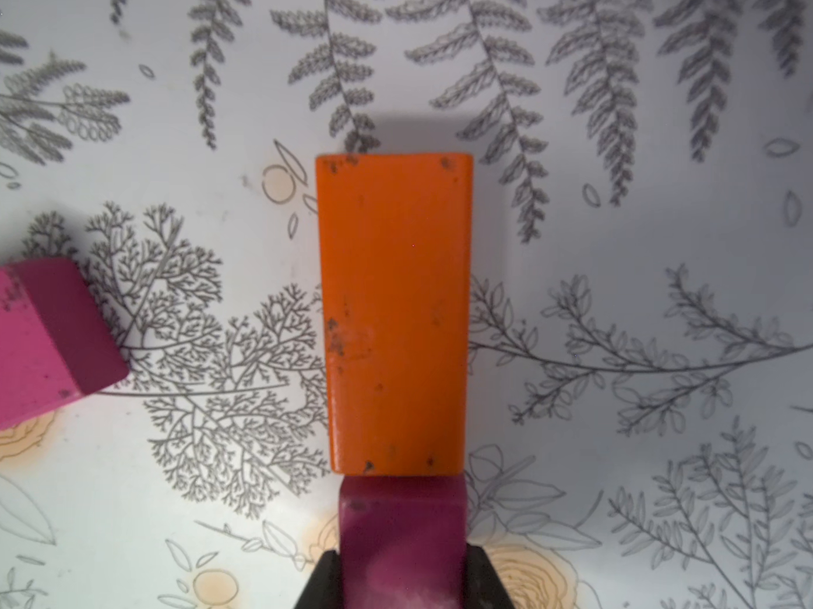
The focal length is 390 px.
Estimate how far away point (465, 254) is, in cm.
7.3
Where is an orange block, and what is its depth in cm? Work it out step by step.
Position in the image: (418, 314)
Endpoints: (324, 314), (468, 314)
Span in pixels = 468 - 324 = 144 px
True span: about 2.8 cm
Depth = focal length * true span / span in pixels = 390 * 2.8 / 144 = 7.6 cm
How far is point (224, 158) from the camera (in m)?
0.086
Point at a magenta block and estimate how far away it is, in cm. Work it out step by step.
Position in the image: (402, 516)
Endpoints: (343, 585), (461, 585)
Span in pixels = 461 - 343 = 118 px
True span: about 2.5 cm
Depth = focal length * true span / span in pixels = 390 * 2.5 / 118 = 8.3 cm
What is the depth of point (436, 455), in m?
0.081
